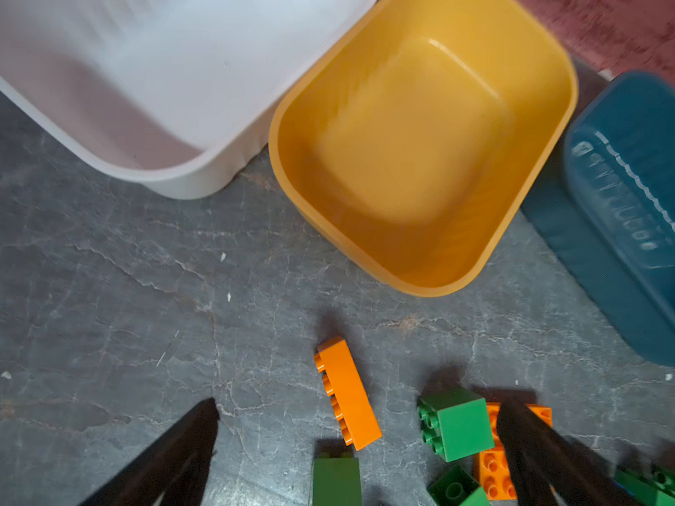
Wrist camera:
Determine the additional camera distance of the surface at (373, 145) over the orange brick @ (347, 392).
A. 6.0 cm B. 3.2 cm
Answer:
A. 6.0 cm
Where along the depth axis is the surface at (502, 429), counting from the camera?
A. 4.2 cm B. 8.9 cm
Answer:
B. 8.9 cm
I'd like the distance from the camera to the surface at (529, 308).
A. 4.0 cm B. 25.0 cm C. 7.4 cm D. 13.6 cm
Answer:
B. 25.0 cm
